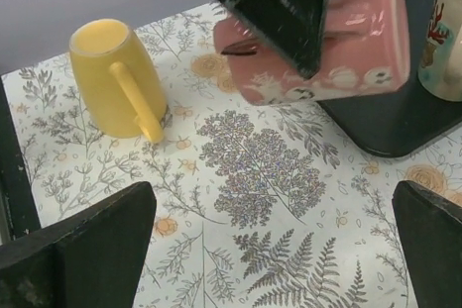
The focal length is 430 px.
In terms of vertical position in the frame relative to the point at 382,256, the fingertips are further up.
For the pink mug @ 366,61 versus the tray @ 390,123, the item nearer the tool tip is the pink mug.
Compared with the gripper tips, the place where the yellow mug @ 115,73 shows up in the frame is higher.
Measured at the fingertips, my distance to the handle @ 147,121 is 28.8 cm.
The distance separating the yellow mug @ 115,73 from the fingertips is 28.9 cm.
